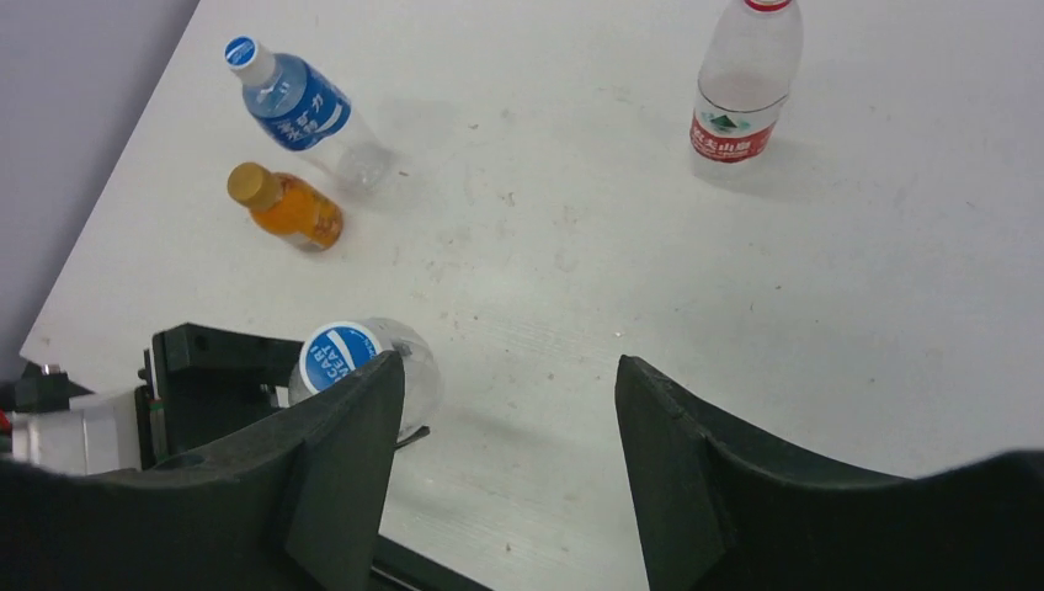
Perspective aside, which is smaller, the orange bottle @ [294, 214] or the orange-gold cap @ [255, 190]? the orange-gold cap
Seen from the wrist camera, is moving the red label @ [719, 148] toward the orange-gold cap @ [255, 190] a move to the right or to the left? left
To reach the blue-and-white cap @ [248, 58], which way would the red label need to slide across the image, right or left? left
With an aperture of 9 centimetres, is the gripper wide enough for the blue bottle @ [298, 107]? yes
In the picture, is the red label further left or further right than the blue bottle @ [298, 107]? right
